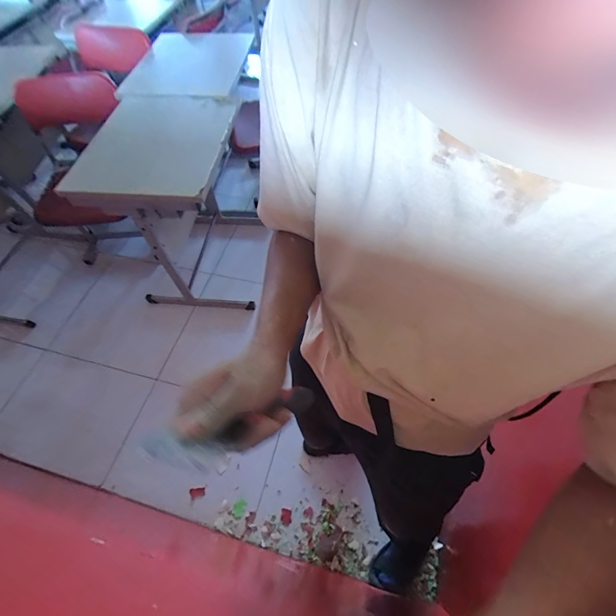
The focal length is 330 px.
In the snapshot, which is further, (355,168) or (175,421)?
(355,168)

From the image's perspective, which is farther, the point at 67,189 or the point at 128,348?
the point at 128,348

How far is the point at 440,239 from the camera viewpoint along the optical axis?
0.252m

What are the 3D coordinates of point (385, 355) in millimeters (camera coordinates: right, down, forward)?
(83, 51, 354)

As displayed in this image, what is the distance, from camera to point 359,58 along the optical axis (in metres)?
0.213

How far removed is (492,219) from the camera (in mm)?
215

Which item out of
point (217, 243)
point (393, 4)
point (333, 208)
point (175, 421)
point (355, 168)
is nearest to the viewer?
point (393, 4)

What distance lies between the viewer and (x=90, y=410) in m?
1.481

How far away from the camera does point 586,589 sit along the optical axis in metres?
0.228

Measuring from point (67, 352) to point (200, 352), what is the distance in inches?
22.63

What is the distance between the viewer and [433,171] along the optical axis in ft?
0.712

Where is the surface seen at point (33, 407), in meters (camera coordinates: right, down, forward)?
(-1.164, 0.420, 1.391)

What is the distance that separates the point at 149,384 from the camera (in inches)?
61.65

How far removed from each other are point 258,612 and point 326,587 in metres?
0.215

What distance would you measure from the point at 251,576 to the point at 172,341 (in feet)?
3.300

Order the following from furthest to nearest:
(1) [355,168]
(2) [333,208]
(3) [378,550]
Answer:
(3) [378,550] > (2) [333,208] > (1) [355,168]

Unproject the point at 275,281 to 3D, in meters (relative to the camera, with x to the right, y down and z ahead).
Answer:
(-0.038, -0.031, 0.384)

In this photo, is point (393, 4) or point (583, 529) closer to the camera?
point (393, 4)

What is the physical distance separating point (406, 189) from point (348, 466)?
4.077 feet

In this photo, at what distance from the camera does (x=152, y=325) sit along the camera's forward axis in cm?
161.3

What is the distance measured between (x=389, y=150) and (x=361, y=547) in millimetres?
1296

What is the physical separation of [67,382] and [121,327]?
0.320 metres

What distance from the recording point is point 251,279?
1833 millimetres
